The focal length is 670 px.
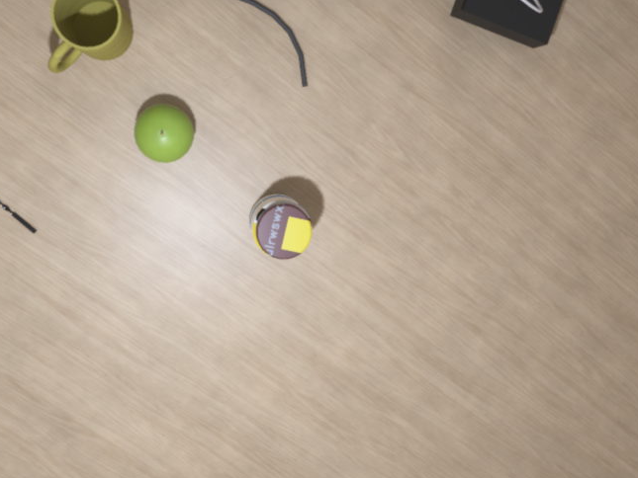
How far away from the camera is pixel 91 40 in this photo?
0.79 meters

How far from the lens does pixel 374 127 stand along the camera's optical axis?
859 millimetres

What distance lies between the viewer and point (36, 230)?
0.81 m

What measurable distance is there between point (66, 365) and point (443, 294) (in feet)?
1.63

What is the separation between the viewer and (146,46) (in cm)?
80.3

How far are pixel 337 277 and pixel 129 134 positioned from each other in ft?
1.04

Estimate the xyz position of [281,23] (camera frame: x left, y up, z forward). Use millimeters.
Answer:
(46, 263, 815)

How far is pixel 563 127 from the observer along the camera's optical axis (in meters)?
0.90

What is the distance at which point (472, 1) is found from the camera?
31.87 inches

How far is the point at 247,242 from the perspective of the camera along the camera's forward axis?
85.8cm

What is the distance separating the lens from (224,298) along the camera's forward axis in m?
0.86

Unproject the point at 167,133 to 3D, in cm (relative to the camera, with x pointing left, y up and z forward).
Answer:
(17.1, 11.9, 76.1)

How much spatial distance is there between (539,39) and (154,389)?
25.86 inches

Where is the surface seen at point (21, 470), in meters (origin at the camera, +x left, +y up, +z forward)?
(0.379, -0.295, 0.860)

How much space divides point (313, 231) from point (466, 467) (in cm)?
40.6

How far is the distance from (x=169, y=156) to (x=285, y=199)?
144mm

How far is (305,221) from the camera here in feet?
2.46
